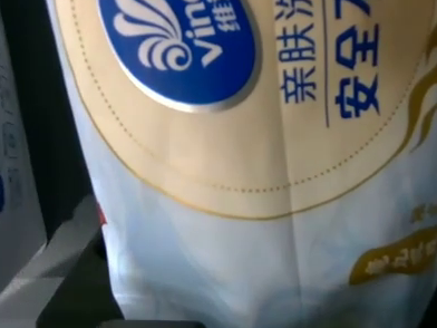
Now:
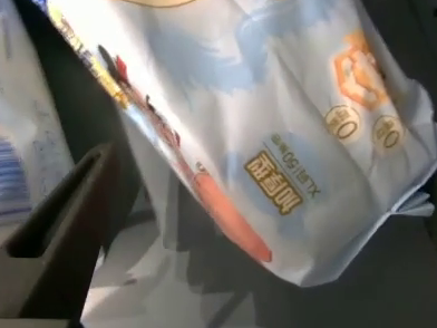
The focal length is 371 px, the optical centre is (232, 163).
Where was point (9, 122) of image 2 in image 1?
out of view
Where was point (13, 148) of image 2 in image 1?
out of view
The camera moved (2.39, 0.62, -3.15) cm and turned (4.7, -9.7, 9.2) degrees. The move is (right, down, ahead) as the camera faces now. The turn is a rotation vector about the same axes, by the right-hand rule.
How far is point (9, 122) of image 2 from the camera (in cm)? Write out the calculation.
In image 1: out of view, so can't triangulate
Estimated depth ~ 12.1 cm
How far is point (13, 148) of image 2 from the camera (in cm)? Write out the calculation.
In image 1: out of view, so can't triangulate
Estimated depth ~ 11.9 cm
